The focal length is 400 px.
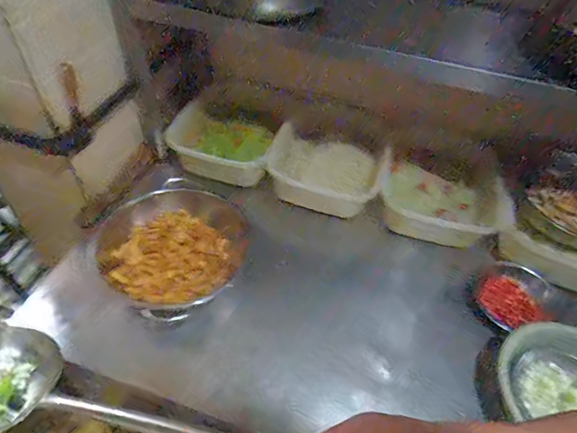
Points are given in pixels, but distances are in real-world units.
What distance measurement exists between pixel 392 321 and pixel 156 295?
1.474 feet

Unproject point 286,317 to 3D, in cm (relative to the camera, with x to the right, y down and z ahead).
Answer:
(-0.3, 19.4, 76.5)

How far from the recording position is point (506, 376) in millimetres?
679

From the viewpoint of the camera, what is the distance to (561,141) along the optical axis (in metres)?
0.76

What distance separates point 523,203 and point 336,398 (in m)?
0.59

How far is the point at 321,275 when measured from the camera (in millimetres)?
834

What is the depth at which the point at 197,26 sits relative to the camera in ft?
2.65

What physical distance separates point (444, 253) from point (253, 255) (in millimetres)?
430

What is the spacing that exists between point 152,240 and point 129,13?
46.1 cm

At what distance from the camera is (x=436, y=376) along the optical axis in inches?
27.38

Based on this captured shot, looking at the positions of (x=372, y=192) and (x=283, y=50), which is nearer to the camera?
(x=283, y=50)

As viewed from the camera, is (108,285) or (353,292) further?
(353,292)

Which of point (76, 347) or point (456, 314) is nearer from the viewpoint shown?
point (76, 347)

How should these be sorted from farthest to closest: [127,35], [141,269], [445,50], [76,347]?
1. [127,35]
2. [141,269]
3. [76,347]
4. [445,50]

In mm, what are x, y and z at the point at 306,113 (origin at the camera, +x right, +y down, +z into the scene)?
(41, -239, 925)

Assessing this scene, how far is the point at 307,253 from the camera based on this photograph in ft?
2.87

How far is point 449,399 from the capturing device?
664mm

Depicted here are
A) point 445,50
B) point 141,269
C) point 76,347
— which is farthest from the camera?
point 141,269

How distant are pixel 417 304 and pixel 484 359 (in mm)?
153

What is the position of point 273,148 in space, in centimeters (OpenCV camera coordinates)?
(-3.5, -15.8, 93.4)

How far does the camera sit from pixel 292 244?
87.3cm

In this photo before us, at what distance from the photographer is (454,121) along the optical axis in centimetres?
79.1

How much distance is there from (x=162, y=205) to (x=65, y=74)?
310 mm
